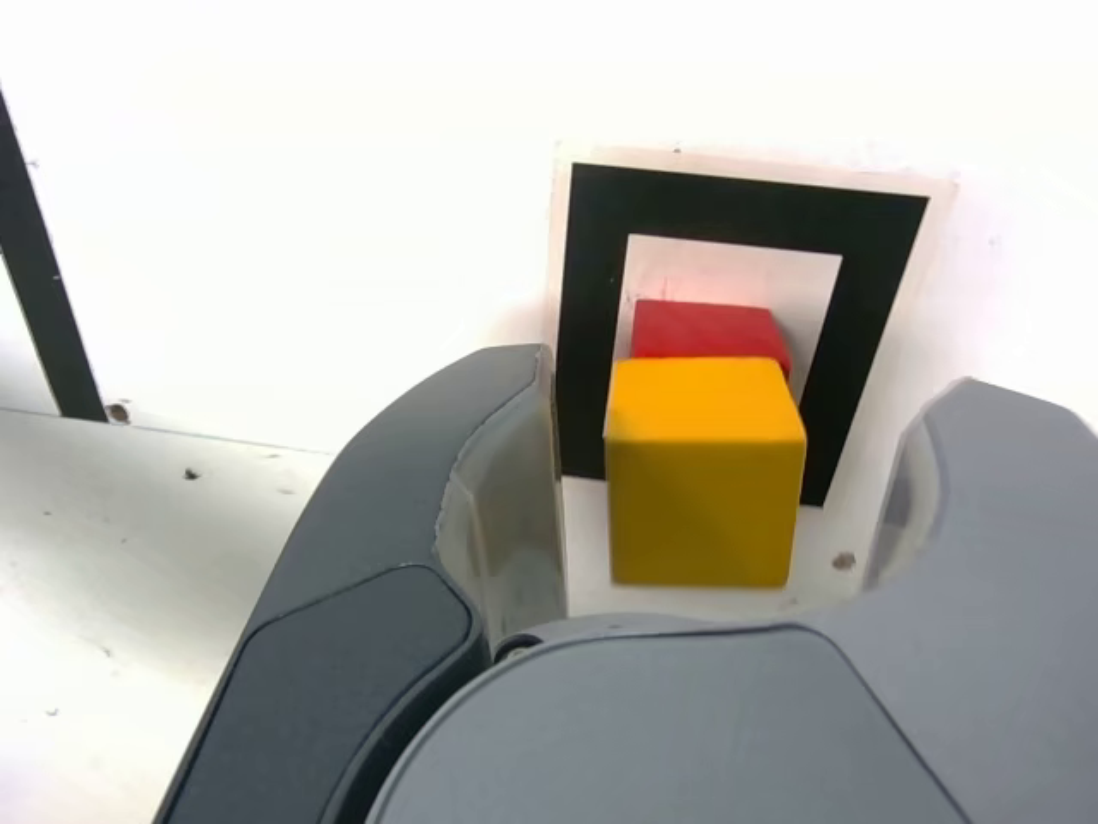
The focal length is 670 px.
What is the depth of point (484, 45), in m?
0.17
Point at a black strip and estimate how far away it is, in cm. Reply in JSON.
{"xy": [24, 239], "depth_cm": 22.1}
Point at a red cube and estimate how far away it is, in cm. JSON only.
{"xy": [669, 330], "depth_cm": 18.7}
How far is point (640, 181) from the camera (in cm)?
18.7
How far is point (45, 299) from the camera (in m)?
0.23
